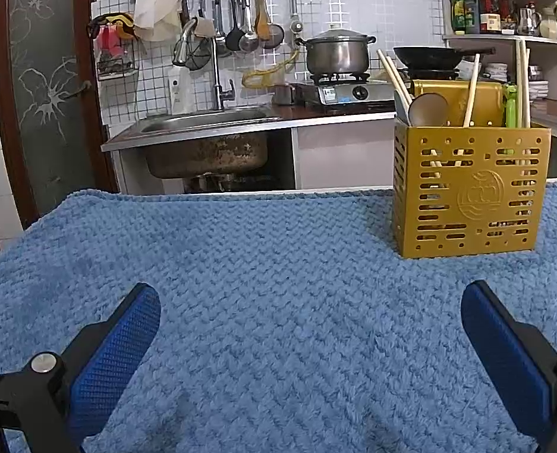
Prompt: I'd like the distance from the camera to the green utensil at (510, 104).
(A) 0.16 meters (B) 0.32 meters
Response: B

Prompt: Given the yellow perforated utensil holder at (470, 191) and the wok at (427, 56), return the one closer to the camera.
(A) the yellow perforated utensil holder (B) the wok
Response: A

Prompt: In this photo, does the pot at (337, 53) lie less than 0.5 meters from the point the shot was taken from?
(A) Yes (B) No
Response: B

